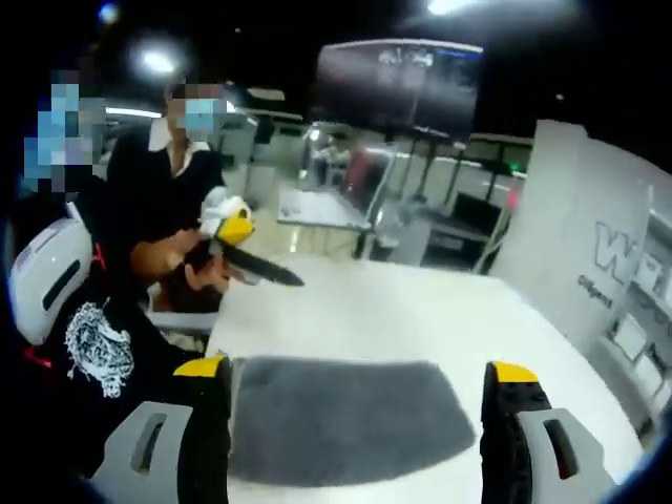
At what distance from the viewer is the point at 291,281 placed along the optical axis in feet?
1.100

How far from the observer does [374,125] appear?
578 mm

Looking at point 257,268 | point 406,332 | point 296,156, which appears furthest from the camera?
point 296,156

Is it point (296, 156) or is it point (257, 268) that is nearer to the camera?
point (257, 268)

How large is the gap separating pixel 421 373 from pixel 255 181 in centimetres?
417.0

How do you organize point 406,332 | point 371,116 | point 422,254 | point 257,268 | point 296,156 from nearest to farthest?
point 257,268 < point 406,332 < point 371,116 < point 422,254 < point 296,156

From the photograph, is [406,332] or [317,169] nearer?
[406,332]

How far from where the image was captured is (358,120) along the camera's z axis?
59.9cm

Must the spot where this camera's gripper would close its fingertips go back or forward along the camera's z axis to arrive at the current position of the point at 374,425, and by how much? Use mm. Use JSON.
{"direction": "forward", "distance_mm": 105}

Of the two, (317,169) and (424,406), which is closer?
(424,406)

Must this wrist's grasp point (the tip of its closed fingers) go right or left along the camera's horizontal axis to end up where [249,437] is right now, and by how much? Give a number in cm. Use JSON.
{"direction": "left", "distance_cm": 12.6}

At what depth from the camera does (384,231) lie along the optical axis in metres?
2.815

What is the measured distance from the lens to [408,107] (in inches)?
19.60

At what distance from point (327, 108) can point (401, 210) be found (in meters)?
2.038

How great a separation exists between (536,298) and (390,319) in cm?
246.8

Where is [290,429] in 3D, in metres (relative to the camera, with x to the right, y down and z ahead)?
(-0.071, 0.198, 0.201)

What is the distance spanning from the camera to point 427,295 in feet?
2.057

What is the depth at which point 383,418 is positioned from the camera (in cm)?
24.6

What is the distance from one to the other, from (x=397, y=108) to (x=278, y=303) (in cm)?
60.3

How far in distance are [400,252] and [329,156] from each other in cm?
277.7

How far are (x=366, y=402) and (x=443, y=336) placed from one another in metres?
0.277

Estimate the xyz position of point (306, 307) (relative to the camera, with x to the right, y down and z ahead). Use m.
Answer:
(-0.091, 0.091, 0.443)

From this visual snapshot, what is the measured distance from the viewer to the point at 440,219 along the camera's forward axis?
2335 millimetres

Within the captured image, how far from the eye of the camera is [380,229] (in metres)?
2.885

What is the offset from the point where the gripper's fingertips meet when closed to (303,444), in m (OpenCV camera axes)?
(-0.065, 0.154, 0.061)

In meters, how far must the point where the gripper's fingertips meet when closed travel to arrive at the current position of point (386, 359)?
0.272

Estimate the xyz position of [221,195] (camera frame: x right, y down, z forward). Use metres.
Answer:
(-0.204, -0.105, 0.296)
